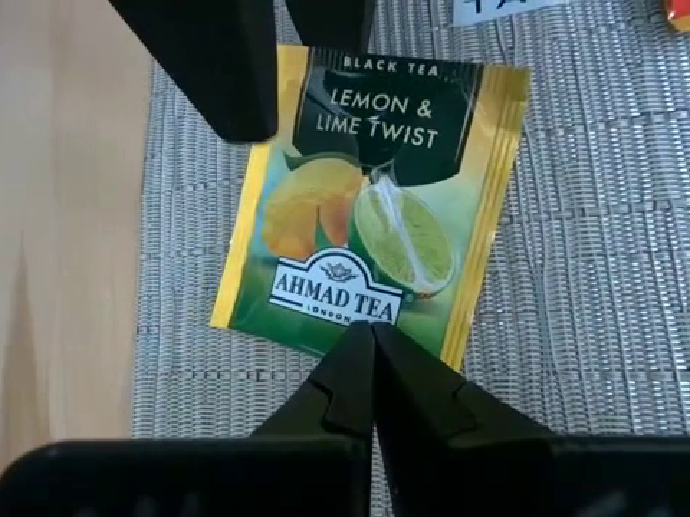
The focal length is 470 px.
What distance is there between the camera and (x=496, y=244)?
4.15 inches

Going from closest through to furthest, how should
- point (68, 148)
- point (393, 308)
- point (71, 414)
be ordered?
point (393, 308) < point (71, 414) < point (68, 148)

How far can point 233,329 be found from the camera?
11.7cm

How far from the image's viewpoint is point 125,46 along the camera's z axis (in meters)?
0.154

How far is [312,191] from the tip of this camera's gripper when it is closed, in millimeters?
38

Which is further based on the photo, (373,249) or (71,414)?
(71,414)

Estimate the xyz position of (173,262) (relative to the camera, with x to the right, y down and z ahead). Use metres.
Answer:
(-0.049, 0.001, 0.132)

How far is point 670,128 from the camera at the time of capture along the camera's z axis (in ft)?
0.323

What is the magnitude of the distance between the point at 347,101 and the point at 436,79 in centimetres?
2.1

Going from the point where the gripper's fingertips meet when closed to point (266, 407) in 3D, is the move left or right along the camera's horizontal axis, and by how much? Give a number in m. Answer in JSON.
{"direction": "left", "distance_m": 0.027}

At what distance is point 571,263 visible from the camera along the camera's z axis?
0.327 feet

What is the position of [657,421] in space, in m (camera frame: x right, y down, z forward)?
(0.060, 0.031, 0.090)

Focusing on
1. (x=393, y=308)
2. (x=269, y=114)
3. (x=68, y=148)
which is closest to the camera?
(x=269, y=114)

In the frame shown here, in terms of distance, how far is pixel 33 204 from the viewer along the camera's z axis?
0.154 metres

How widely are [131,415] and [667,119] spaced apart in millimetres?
149

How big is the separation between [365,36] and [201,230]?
0.067 meters

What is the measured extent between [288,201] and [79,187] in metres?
0.080

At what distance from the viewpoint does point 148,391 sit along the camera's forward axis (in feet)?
0.414

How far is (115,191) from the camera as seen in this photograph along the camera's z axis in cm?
14.3

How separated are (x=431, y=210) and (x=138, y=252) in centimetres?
8.7

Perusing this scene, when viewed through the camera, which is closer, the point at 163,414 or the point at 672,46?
the point at 672,46

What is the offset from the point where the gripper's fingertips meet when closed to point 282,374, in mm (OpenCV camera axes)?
(-23, 10, 6)

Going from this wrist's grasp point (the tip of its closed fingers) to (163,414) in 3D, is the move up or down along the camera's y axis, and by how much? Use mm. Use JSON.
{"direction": "down", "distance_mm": 23}

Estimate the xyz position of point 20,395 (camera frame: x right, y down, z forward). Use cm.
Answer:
(-10.1, 4.3, 14.0)

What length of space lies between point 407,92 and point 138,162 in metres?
0.086

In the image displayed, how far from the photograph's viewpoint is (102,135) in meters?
0.149

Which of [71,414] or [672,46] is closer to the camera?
[672,46]
